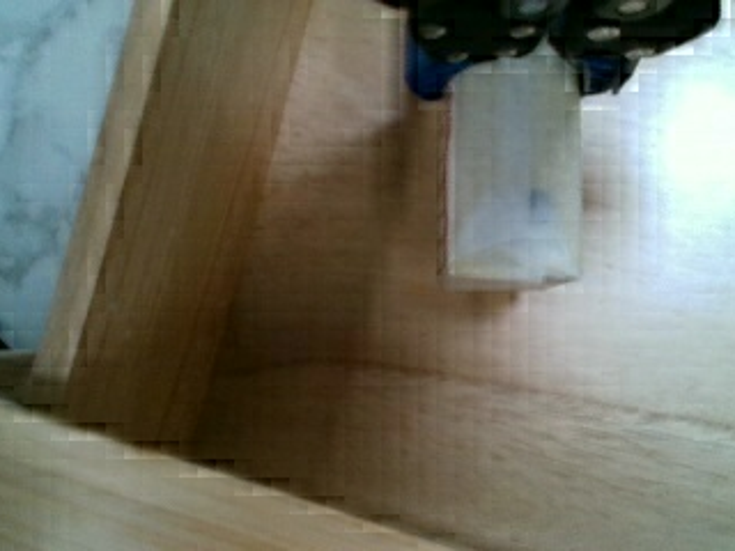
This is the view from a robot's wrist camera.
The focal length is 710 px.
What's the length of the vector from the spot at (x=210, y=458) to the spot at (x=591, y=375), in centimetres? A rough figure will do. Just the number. 12
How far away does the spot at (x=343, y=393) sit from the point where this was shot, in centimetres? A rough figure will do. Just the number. 22
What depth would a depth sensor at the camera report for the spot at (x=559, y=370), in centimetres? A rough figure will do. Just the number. 21
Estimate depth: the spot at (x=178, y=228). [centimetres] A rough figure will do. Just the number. 17
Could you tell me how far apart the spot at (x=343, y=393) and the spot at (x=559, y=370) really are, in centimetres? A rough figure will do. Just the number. 7
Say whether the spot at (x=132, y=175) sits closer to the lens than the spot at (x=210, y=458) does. Yep
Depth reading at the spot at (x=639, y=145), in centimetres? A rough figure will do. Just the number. 21
